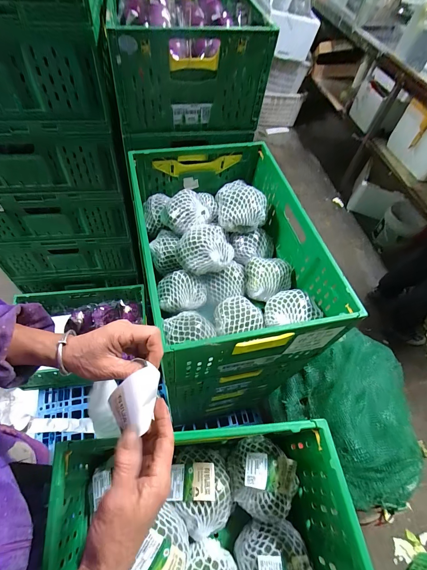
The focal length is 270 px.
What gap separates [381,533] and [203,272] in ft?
4.846

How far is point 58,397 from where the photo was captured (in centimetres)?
115.1

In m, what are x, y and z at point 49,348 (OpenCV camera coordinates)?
(-0.185, 0.072, 0.276)

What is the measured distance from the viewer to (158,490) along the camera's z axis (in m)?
0.209

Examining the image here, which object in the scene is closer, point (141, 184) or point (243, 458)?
point (243, 458)

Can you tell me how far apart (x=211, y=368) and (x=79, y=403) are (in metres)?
0.905

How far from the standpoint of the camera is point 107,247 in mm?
1157

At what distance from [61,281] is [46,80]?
80.2 centimetres

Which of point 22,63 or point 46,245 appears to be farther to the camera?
point 46,245

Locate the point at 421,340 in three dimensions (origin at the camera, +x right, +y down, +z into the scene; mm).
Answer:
(1237, 360, 1722)

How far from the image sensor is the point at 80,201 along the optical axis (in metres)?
0.968

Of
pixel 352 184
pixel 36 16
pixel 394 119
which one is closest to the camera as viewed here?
pixel 36 16

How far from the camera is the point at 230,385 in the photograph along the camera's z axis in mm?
754

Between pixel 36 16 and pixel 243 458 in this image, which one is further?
pixel 36 16

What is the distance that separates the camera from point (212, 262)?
64.9 cm

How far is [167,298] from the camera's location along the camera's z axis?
0.643 meters

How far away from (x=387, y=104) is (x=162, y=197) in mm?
2122

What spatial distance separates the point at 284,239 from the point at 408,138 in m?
1.794

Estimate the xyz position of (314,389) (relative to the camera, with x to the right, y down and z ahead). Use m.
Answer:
(0.365, 0.394, 0.983)

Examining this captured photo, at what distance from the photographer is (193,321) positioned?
592 millimetres

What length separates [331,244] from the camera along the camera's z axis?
231.6cm

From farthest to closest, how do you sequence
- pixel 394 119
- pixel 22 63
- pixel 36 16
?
pixel 394 119 > pixel 22 63 > pixel 36 16

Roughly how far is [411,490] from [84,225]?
1.553m
